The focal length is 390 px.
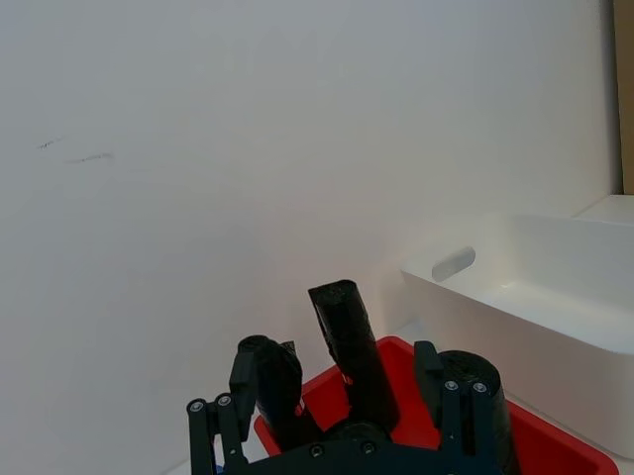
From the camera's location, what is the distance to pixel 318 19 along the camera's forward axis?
1.467 ft

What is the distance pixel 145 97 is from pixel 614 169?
84.6cm

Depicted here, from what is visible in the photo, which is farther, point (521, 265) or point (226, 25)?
point (521, 265)

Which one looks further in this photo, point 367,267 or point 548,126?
point 548,126

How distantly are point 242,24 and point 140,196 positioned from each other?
0.690ft

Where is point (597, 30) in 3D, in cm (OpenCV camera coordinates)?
(48.4, -34.9, 67.0)

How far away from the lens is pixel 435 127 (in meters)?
0.55

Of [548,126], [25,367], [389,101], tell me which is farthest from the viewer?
[548,126]

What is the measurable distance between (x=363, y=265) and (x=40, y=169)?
0.37 meters

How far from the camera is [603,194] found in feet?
2.49

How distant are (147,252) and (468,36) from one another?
1.674 ft

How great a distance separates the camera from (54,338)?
37.4 centimetres

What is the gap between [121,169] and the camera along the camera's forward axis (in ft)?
1.25

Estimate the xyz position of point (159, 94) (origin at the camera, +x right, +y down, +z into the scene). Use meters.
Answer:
(-0.158, -0.137, 0.387)

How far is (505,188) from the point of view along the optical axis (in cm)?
62.9

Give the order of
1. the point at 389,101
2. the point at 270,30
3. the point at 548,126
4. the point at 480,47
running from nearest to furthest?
the point at 270,30, the point at 389,101, the point at 480,47, the point at 548,126

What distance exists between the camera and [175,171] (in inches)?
15.89

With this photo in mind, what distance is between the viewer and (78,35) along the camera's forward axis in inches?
13.78

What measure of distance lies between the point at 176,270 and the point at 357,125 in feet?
0.91

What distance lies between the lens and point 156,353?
0.42 m

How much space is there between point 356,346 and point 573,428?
0.20 m

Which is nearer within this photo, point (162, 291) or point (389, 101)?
point (162, 291)

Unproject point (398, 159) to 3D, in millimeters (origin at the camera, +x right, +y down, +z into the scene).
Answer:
(108, -97, 527)
